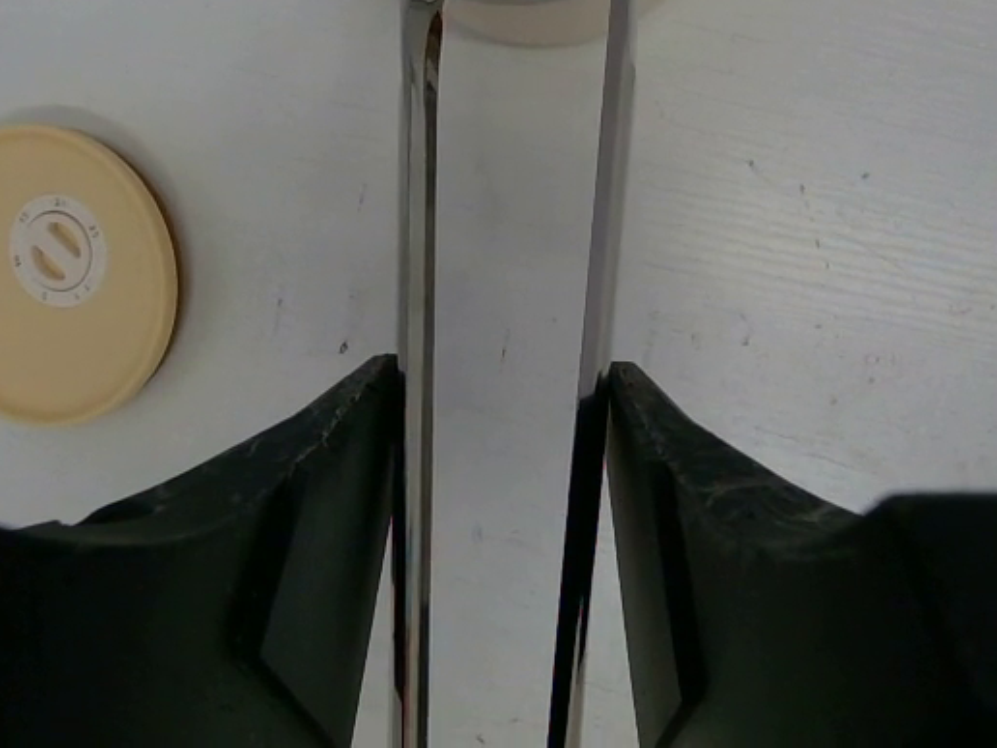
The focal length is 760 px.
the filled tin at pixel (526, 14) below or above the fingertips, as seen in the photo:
above
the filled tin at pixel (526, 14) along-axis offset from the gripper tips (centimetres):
12.1
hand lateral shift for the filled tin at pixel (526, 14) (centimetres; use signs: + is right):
0.3
